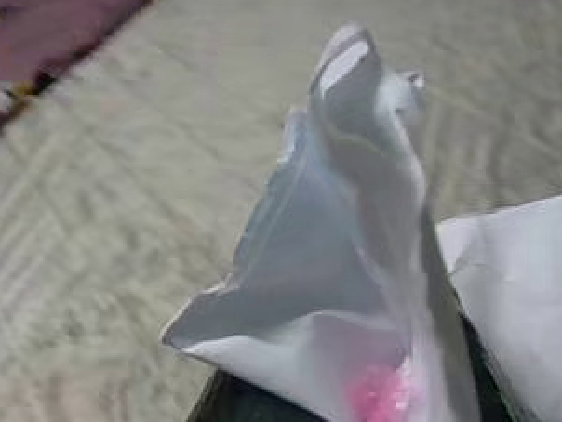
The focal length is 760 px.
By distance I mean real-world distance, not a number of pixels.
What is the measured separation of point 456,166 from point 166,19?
618mm

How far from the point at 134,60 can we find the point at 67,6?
0.724 ft

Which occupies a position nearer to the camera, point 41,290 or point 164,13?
point 41,290

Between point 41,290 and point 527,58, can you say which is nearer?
point 41,290

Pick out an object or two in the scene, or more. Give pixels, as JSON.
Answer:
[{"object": "crumpled white paper", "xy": [510, 367]}]

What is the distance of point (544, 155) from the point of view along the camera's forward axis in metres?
0.75

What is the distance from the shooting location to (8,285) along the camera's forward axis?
684 mm

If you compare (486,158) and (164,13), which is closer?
(486,158)

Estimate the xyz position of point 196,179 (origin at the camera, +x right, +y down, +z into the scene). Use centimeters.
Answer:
(-8.8, -3.1, 79.1)

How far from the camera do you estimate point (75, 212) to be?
77.1 centimetres

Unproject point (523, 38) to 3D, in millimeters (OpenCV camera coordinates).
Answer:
(308, -218, 973)

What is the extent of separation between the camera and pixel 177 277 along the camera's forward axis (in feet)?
2.16

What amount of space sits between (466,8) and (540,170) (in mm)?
428

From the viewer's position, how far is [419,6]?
3.607 feet

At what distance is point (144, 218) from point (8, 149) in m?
0.27

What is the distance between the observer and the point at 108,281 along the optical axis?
668 millimetres

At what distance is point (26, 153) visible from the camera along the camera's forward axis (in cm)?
89.5

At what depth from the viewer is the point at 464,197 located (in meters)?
0.70
